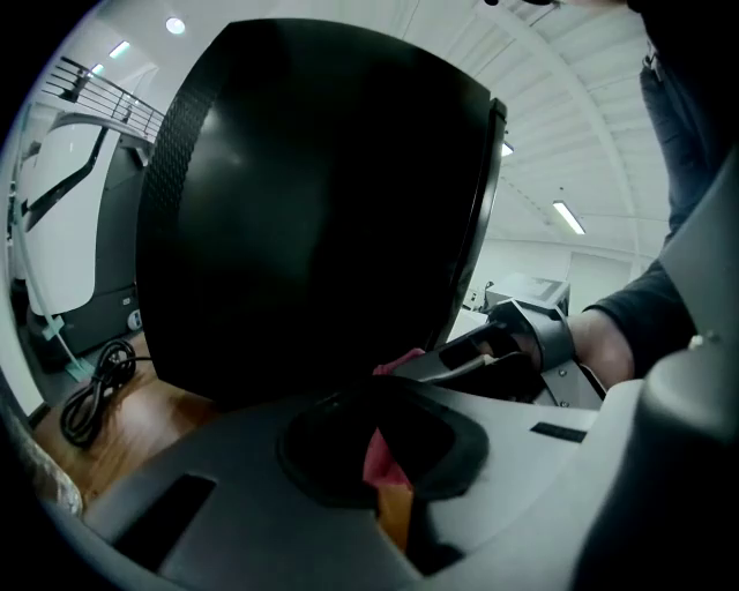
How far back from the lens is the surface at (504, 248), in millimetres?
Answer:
4535 mm from the camera.
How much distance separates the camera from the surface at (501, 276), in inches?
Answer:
172.6 in.
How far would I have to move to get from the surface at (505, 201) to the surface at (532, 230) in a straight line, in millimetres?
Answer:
Straight line: 1377 mm.
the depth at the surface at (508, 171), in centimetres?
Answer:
Roughly 206.8 cm from the viewpoint.
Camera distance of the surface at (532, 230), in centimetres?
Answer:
It's roughly 336.1 cm from the lens.
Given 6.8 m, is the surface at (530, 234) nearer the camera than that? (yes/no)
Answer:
Yes.
